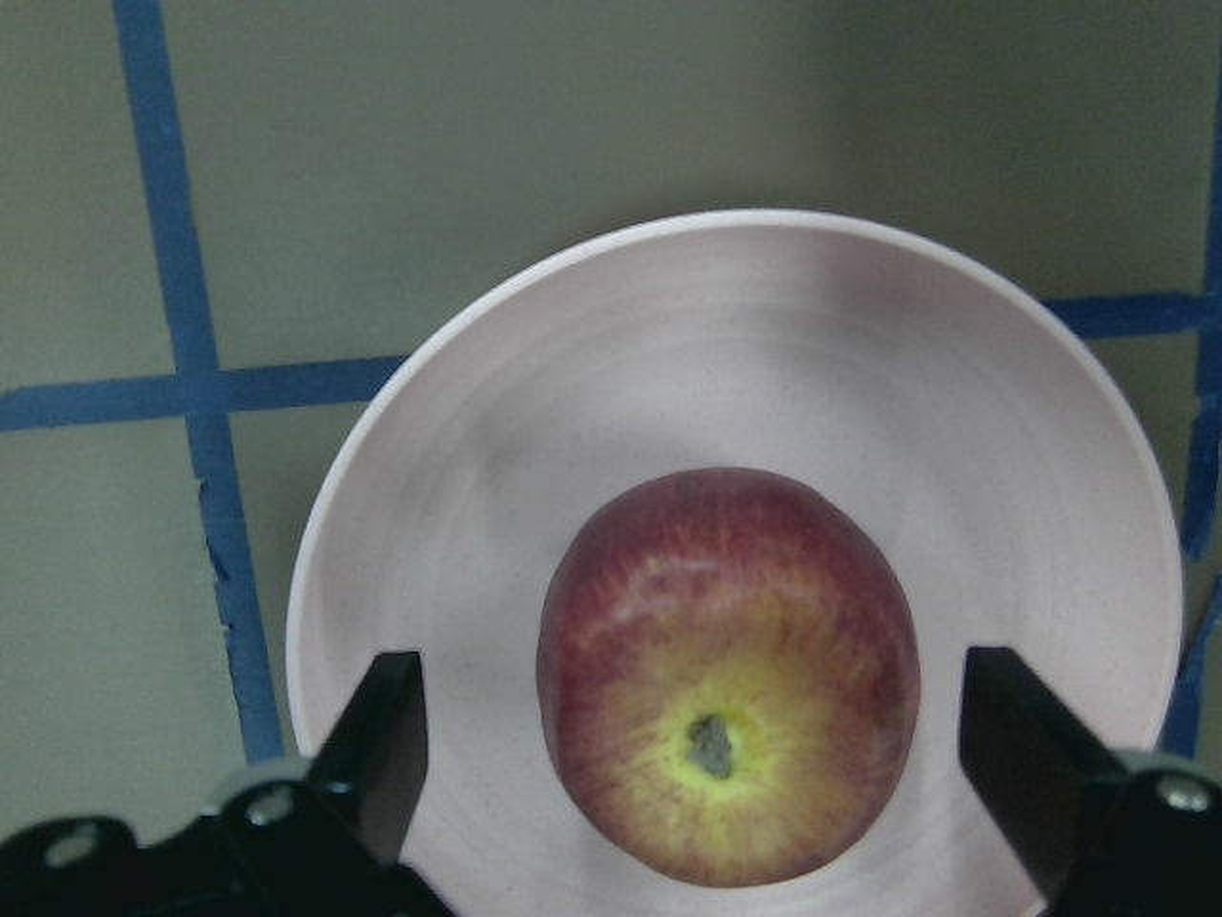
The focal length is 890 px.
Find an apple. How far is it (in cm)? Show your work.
Pixel: (726, 698)
Edges: (537, 679), (919, 679)
Size in the image = 919 - 537 = 382 px
Actual size ≈ 6.8 cm
Distance from the camera = focal length × actual size / size in the image = 890 × 6.8 / 382 = 15.8 cm
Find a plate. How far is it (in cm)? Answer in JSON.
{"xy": [764, 325], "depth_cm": 19.6}
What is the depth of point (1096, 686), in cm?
21.5
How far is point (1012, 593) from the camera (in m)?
0.217
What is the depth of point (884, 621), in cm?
15.5
